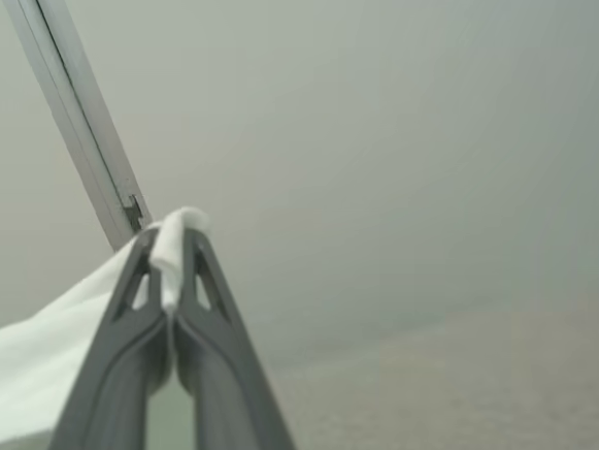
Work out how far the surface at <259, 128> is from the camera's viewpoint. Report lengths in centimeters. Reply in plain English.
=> Maybe 66 centimetres.
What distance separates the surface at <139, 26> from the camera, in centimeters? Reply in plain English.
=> The depth is 60 centimetres.
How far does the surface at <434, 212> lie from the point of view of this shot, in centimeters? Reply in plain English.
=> About 72 centimetres from the camera.
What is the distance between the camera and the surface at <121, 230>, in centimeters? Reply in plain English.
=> It's 66 centimetres away.
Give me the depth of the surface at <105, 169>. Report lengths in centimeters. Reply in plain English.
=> Roughly 64 centimetres from the viewpoint.
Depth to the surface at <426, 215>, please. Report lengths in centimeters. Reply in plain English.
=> Maybe 72 centimetres.
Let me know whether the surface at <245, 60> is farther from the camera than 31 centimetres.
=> Yes.
